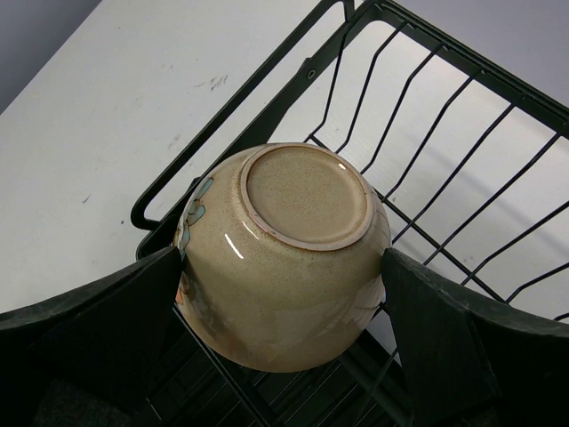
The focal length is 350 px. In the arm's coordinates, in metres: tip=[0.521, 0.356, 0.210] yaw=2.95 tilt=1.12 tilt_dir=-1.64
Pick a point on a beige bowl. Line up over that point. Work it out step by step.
Beige bowl: pixel (293, 258)
Where the gripper would land: (279, 255)
Error right in the image ≈ 0.012 m
Error up in the image ≈ -0.003 m
Image right, in the arm's axes = (cos(yaw), sin(yaw)) = (cos(2.95), sin(2.95)) = (-0.982, 0.190)
Image up, in the arm's axes = (-sin(yaw), cos(yaw)) = (-0.190, -0.982)
Move = error right × image right + error up × image up = 0.012 × (-0.982, 0.190) + (-0.003) × (-0.190, -0.982) = (-0.011, 0.005) m
New position = tip + move = (0.521, 0.356) + (-0.011, 0.005) = (0.510, 0.361) m
Length of the move = √((-0.011)² + 0.005²) = 0.012 m
Lined up already (within 0.02 m)? 0.012 < 0.02, so yes
